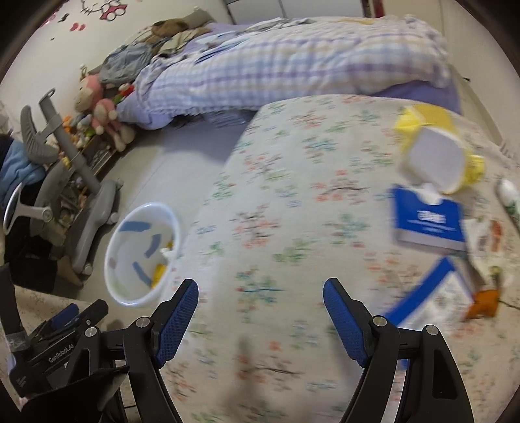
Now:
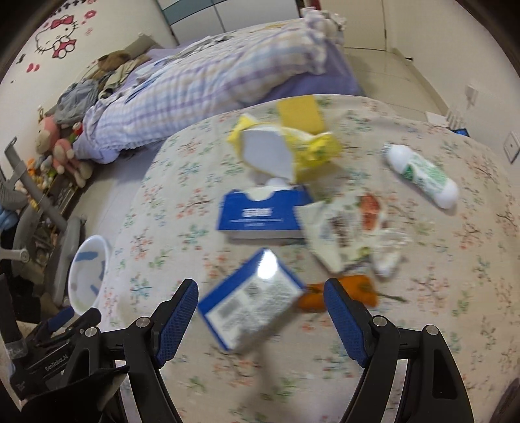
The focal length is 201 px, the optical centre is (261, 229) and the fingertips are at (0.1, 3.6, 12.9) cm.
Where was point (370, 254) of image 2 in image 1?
[500, 273]
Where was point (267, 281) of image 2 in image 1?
[451, 291]
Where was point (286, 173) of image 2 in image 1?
[444, 183]
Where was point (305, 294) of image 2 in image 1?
[472, 304]
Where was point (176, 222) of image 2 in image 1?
[317, 206]
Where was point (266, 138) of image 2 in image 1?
[444, 144]
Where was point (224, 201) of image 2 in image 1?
[394, 196]
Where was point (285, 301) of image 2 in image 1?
[461, 311]
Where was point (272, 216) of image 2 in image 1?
[445, 224]
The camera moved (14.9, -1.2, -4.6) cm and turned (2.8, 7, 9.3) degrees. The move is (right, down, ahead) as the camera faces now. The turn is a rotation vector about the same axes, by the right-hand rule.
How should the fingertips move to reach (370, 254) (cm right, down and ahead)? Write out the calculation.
In image 1: (500, 273)
Lens distortion: too large to triangulate
Estimated depth ≈ 17.8 cm
Right of the camera ≈ 10.8 cm
Down from the camera ≈ 2.5 cm
Offset = (right, down, depth) − fingertips = (10.8, 2.5, 17.8) − (0.1, 3.6, 12.9) = (10.7, -1.1, 4.9) cm
If I closed now, would that point be between the fingertips? no
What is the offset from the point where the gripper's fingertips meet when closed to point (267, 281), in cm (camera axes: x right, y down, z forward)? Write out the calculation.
In image 1: (451, 291)
Lens distortion: too large to triangulate
Estimated depth ≈ 16.9 cm
Right of the camera = (x − centre x) × depth / focal length = (267 − 261) × 16.9 / 201 = 0.5 cm
Down from the camera = (y − centre y) × depth / focal length = (281 − 229) × 16.9 / 201 = 4.4 cm
Offset = (right, down, depth) − fingertips = (0.5, 4.4, 16.9) − (0.1, 3.6, 12.9) = (0.4, 0.8, 4.0) cm
If I closed now, would that point be between the fingertips? no
